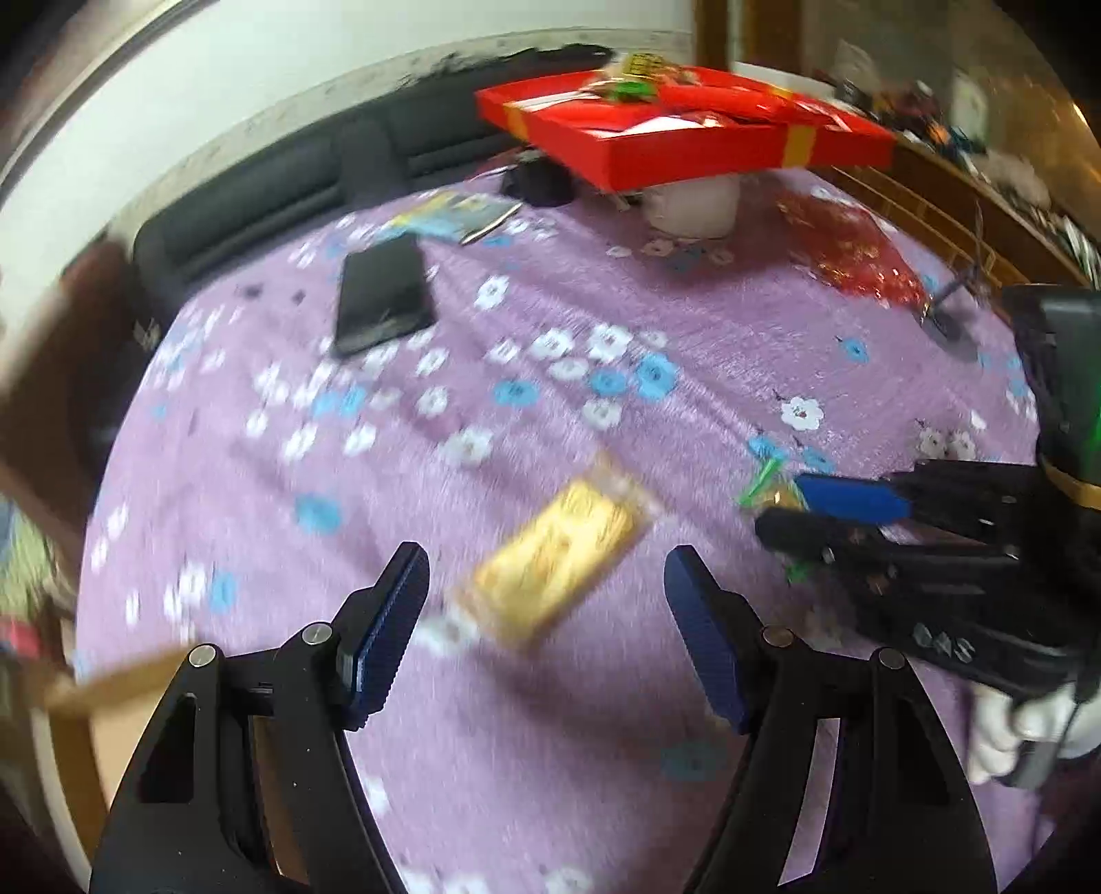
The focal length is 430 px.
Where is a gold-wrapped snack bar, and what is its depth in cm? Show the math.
Pixel: (557, 556)
Edge pixels: (523, 524), (586, 594)
Size in pixels = √((586 - 523)² + (594 - 524)²) = 94 px
True size ≈ 3.9 cm
Depth = focal length × true size / size in pixels = 430 × 3.9 / 94 = 17.8 cm
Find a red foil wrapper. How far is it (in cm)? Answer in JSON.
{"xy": [853, 253], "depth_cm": 27.3}
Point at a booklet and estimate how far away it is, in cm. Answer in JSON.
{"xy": [457, 212], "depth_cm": 36.7}
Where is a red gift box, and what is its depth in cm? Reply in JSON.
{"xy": [689, 131], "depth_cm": 15.3}
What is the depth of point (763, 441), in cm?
19.1
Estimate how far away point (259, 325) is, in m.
0.315
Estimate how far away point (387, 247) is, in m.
0.343
